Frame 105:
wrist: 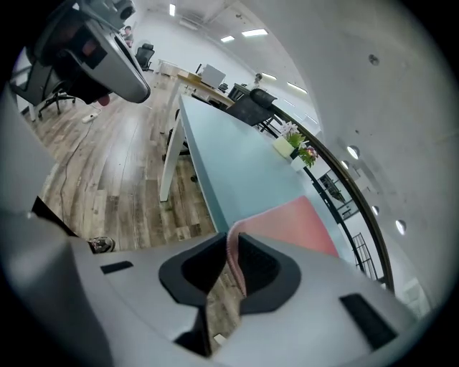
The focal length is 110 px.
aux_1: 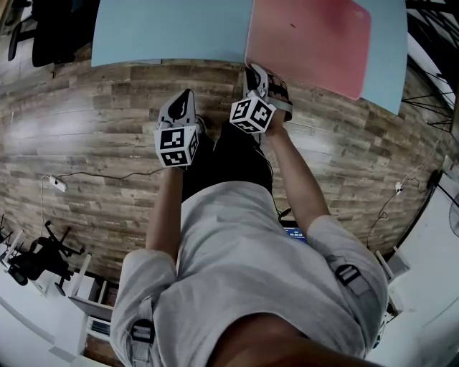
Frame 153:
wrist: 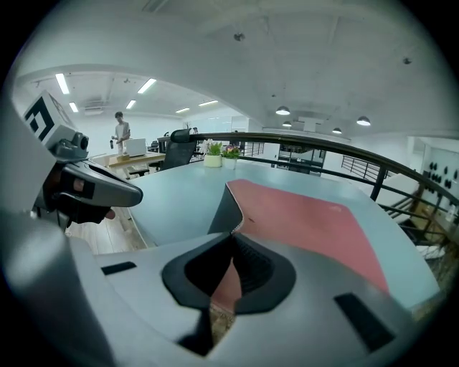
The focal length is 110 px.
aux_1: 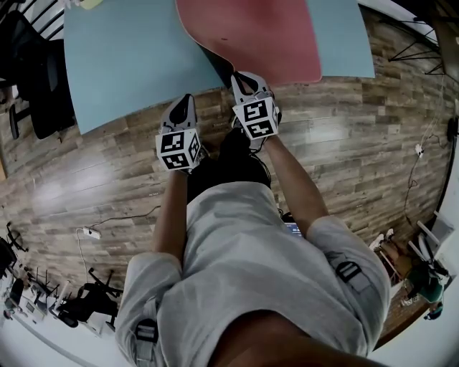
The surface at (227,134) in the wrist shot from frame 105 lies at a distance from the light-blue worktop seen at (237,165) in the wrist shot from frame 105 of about 129mm.
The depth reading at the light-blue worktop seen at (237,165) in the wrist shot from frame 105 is 209mm.
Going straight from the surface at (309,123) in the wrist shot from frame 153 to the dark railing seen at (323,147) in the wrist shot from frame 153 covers 6318mm.
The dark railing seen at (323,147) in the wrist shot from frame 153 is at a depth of 653mm.
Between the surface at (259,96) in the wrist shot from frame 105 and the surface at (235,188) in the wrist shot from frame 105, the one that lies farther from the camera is the surface at (259,96) in the wrist shot from frame 105.
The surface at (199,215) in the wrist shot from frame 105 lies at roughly 873mm from the camera.
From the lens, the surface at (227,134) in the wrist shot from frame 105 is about 288mm away.
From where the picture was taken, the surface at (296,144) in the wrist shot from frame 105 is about 547mm away.
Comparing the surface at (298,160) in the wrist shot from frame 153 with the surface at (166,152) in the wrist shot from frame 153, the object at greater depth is the surface at (298,160) in the wrist shot from frame 153.
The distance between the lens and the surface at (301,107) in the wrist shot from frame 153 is 4294mm.
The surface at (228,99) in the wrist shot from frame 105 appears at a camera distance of 1178mm.
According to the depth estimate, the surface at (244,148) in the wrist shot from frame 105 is 289mm from the camera.
